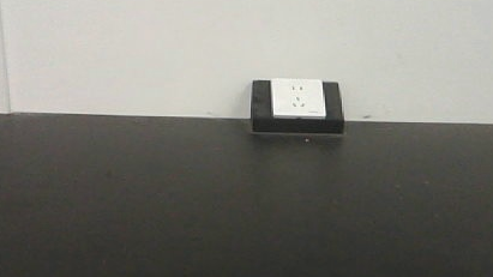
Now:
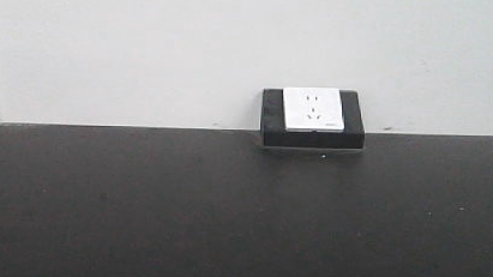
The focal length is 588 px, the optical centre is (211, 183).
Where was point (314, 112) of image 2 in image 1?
[299, 100]
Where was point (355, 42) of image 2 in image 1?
[336, 37]
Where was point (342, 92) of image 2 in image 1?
[325, 83]
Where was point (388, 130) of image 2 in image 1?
[366, 118]
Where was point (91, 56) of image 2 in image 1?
[96, 51]
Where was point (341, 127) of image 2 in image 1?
[323, 115]
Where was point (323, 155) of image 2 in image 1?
[306, 139]
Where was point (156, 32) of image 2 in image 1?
[155, 29]
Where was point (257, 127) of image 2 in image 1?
[247, 115]
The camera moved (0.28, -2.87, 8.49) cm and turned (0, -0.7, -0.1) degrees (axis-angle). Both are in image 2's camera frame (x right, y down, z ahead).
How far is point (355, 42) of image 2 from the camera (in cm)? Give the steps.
Same point in image 1: (336, 37)
Lens distortion: small
Without the rotation = (336, 37) rotated by (0, 0.7, 0.1) degrees = (344, 37)
Disparity in x = 344 - 355 = -11 px
Pixels from centre = 344 - 211 = 133 px
Depth = (focal length × move right - pixels from centre × move ahead) / disparity = (588 × 0.28 - 133 × 8.49) / (-11) = (164.64 - 1129.17) / (-11) = -964.53 / (-11) = 87.7 cm
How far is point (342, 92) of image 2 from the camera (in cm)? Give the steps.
Same point in image 1: (325, 83)
Lens distortion: small
Without the rotation = (325, 83) rotated by (0, 0.7, 0.1) degrees = (333, 83)
Disparity in x = 333 - 342 = -9 px, too small to triangulate
Depth by eye ≈ 88.3 cm
